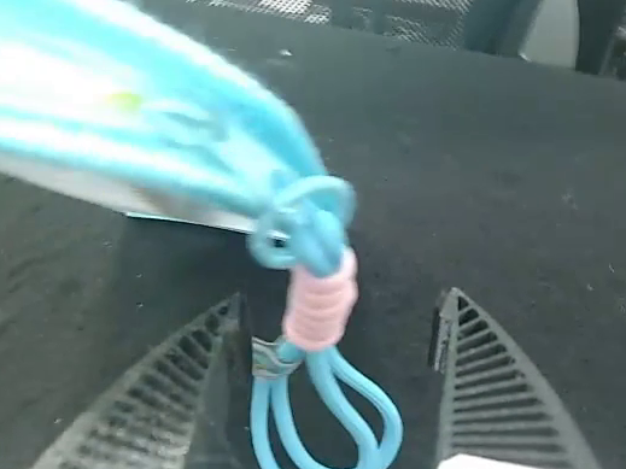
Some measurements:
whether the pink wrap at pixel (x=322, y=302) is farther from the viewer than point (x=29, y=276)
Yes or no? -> no
